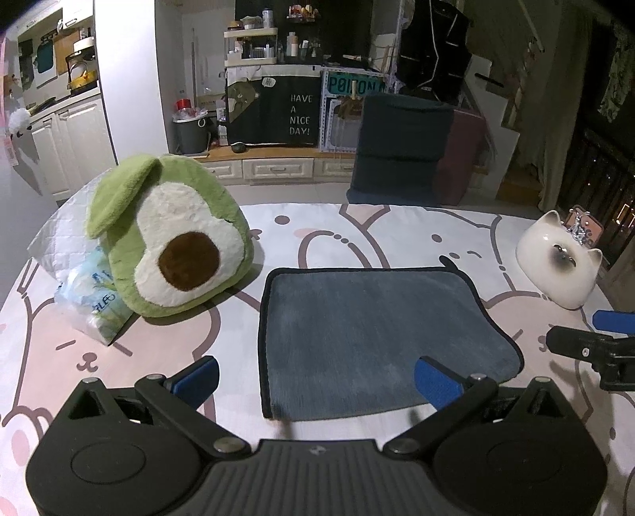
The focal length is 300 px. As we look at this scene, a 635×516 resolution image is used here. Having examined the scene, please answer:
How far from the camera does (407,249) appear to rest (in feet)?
1.45

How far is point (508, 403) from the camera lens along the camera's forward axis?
3.20 inches

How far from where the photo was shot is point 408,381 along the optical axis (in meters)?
0.27

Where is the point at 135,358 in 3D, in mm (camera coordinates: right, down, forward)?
(-207, 79, 287)

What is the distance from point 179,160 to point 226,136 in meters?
1.79

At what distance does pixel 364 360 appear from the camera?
0.965 feet

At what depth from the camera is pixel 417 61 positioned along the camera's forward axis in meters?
1.31

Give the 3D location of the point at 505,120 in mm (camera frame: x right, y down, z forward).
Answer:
(1435, -1290, 1636)

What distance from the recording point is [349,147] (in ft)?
5.98

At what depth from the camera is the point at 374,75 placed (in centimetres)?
146.5

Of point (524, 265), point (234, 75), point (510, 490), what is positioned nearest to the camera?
point (510, 490)

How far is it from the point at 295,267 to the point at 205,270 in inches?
5.06

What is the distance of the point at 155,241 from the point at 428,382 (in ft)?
0.92

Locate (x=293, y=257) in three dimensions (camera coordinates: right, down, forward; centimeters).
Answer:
(-3.2, -4.5, 41.1)

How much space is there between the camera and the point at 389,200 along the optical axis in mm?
1130

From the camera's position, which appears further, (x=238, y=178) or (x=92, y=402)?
(x=238, y=178)

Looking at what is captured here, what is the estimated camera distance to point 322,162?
188.8 centimetres

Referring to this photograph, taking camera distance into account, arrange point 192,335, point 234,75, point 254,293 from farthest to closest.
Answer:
point 234,75
point 254,293
point 192,335

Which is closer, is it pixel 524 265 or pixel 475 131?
pixel 524 265

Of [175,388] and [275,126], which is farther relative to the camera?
[275,126]

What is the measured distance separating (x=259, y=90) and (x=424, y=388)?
6.428 ft

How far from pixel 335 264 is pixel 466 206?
2.10 m

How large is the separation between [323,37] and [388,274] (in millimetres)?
1948
